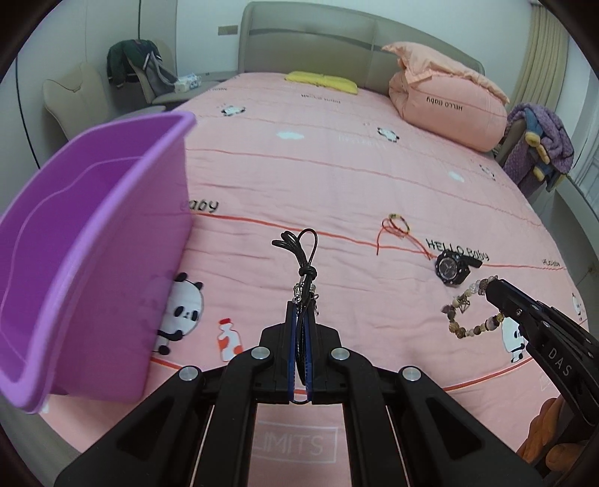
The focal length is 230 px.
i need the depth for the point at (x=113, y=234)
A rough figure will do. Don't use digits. One hundred twenty millimetres
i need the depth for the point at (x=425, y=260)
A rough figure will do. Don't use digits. Three hundred sixty-nine millimetres
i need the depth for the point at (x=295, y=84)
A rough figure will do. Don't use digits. One thousand one hundred twenty millimetres
